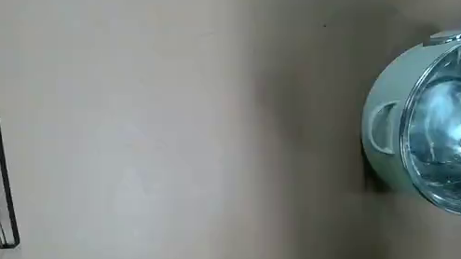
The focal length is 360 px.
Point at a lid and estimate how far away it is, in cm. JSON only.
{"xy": [452, 127], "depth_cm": 55.4}
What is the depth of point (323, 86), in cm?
57.9
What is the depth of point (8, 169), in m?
0.601
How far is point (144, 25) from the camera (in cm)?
55.6
